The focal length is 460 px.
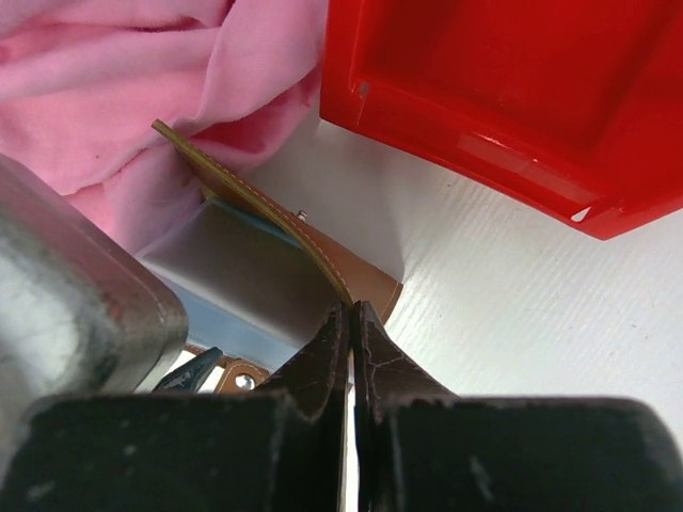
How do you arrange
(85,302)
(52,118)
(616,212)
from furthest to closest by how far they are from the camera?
1. (52,118)
2. (616,212)
3. (85,302)

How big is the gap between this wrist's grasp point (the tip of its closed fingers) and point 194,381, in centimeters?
6.5

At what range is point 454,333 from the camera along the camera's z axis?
23.1 centimetres

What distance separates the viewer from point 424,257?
8.60 inches

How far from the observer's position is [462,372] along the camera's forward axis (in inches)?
9.38

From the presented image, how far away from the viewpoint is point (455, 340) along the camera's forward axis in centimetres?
23.2

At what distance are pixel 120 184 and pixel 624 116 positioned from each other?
208mm

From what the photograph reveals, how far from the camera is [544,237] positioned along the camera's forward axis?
0.21m

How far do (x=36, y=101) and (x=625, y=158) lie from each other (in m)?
0.24

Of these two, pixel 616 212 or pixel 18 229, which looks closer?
pixel 18 229

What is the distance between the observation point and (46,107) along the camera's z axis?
0.646 feet

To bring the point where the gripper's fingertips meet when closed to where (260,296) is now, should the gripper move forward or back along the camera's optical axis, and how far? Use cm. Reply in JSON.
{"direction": "forward", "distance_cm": 3.5}

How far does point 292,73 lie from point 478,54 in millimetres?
79

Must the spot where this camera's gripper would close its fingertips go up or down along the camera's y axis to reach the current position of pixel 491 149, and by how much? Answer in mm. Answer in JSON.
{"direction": "up", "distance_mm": 54}

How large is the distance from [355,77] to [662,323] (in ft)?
0.60

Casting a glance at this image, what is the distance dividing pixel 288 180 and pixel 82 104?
0.09 meters

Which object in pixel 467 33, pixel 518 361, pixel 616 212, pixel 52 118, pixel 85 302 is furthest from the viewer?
pixel 518 361

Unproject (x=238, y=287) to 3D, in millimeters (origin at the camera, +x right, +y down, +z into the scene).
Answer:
(-40, 12, 184)

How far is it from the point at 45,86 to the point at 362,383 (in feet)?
0.55

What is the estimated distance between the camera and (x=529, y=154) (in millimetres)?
153

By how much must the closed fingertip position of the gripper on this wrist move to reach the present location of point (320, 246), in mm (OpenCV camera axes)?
(-13, -21, 64)

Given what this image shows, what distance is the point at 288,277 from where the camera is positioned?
0.19 metres

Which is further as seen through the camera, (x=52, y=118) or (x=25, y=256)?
(x=52, y=118)

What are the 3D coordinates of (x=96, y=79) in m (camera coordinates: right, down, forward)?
(-0.088, -0.064, 0.169)

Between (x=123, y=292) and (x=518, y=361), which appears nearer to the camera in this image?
(x=123, y=292)

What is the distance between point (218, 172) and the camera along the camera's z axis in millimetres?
157

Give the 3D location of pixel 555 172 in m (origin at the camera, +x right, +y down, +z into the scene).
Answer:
(0.073, -0.028, 0.154)
